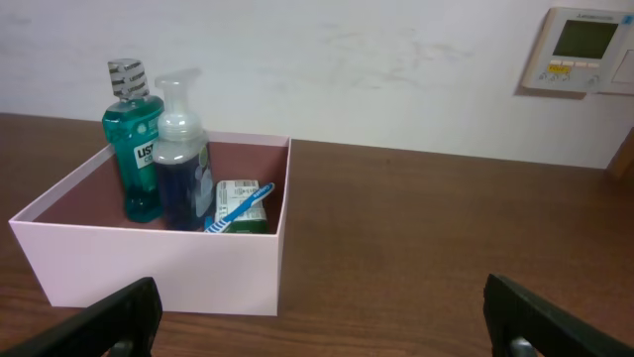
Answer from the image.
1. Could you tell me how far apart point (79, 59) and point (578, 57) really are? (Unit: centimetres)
Just about 85.7 centimetres.
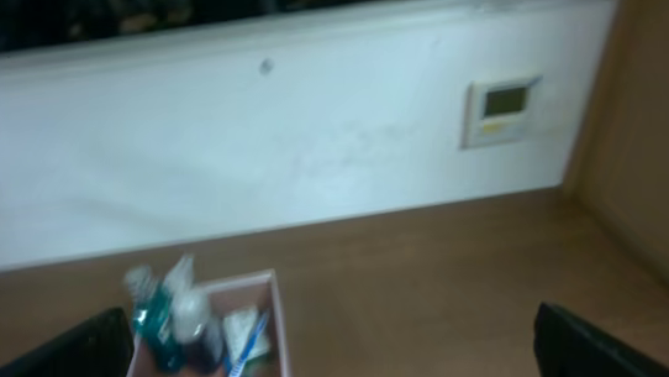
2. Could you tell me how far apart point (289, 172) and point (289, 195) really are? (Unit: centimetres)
Just about 5.6 centimetres.
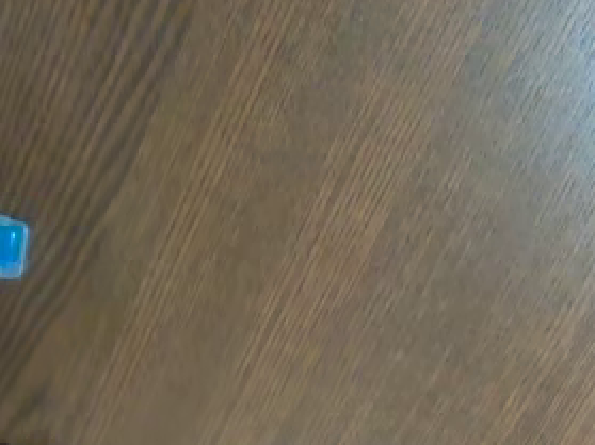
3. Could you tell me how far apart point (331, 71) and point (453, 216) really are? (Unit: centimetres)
Just about 7.6 centimetres.
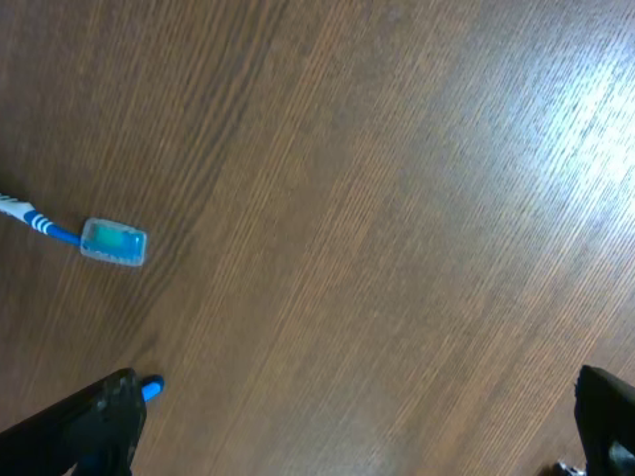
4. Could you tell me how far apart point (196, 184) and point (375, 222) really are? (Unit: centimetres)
Just about 11.6 centimetres.
